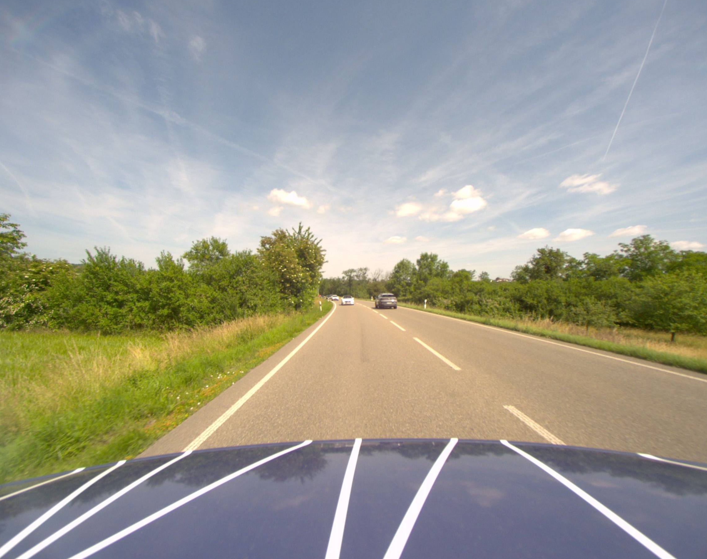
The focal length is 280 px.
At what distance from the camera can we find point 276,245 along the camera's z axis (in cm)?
2302

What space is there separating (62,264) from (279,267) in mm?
15216

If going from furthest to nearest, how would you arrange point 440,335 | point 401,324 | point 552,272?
point 552,272 → point 401,324 → point 440,335

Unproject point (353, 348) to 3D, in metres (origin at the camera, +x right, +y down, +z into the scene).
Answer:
(-0.01, 2.15, 8.64)

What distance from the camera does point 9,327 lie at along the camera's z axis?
12.8 meters

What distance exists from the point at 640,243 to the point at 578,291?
15956 mm

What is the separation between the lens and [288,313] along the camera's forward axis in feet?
70.3

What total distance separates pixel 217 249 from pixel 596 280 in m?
42.7

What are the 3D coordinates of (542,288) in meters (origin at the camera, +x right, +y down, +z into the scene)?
(22.45, 1.12, 33.15)

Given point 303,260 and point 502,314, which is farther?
point 502,314

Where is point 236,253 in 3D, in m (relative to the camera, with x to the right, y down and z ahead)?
(-7.33, -1.60, 17.92)

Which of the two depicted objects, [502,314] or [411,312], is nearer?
[411,312]

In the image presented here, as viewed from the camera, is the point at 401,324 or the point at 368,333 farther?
the point at 401,324

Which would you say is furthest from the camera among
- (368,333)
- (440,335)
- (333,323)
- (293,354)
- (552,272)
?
(552,272)

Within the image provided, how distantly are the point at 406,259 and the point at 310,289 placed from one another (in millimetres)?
49305

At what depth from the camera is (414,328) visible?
1266 cm

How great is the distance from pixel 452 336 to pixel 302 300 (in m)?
15.5

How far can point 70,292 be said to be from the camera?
1427cm

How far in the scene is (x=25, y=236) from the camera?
581 inches

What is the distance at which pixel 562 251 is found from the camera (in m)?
37.5

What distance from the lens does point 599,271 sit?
35.6m

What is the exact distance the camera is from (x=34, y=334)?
1346cm

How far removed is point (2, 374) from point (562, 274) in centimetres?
5380
